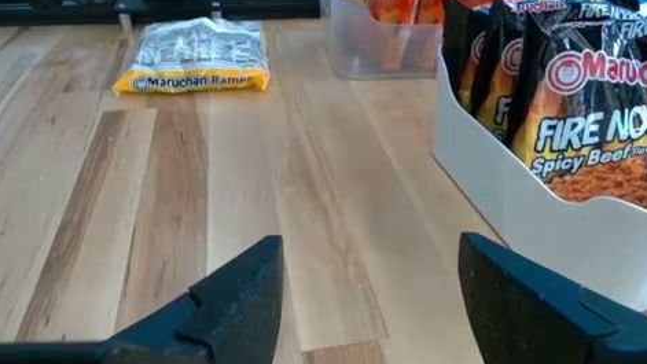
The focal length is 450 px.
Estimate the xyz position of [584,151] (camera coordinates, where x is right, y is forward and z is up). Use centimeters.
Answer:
(14.9, 25.1, 1.7)

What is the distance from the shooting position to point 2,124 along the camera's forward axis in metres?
0.36

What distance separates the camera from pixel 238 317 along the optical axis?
70mm

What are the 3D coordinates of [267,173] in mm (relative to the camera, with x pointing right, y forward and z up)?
(-40, 321, 6)

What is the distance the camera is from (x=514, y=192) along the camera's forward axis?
0.25 meters

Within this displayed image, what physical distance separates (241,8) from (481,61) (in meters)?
0.38

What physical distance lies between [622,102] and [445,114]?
0.345ft

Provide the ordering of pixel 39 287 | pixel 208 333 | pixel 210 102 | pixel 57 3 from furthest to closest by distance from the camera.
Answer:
pixel 57 3 → pixel 210 102 → pixel 39 287 → pixel 208 333

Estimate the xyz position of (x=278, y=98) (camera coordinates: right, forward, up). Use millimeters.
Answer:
(-42, 412, 77)

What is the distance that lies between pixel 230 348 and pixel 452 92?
0.870 ft

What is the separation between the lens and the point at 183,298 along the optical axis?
72mm

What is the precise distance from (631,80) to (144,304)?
291 mm

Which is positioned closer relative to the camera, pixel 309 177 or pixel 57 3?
pixel 309 177

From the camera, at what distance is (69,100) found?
1.296 feet

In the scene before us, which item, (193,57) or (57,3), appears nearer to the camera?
(193,57)

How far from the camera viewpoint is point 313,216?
288 mm

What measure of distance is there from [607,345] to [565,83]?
220 millimetres

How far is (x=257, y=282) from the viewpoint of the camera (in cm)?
7.9

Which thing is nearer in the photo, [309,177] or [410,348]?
[410,348]

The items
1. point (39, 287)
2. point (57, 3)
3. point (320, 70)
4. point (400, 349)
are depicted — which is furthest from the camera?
point (57, 3)

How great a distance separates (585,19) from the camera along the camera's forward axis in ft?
0.82

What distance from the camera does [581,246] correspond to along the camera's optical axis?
0.21 m

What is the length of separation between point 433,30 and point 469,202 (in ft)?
0.65
